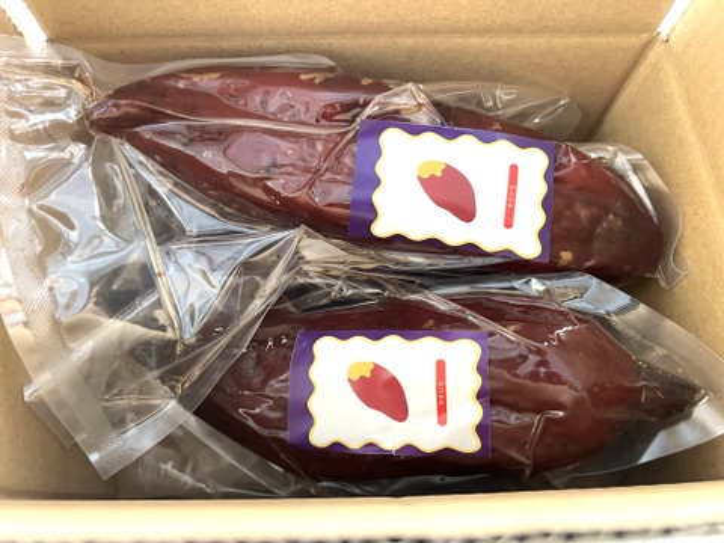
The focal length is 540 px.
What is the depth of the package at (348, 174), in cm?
21.1
